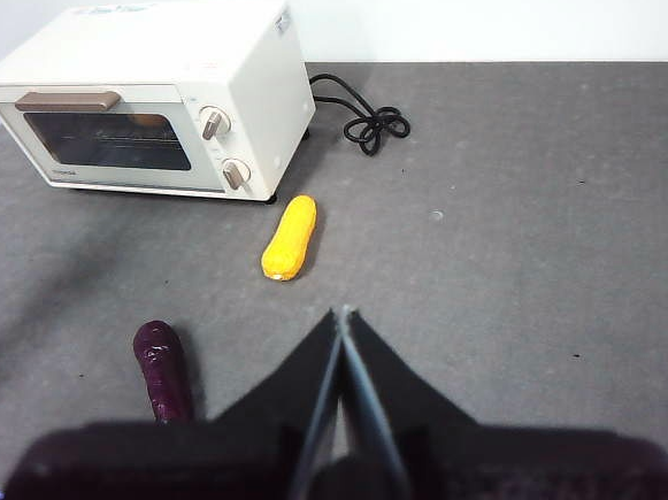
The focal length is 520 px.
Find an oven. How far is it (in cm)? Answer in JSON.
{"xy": [186, 53], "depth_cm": 60.5}
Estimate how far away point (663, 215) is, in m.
0.590
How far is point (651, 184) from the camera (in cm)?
62.6
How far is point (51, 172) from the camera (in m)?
0.755
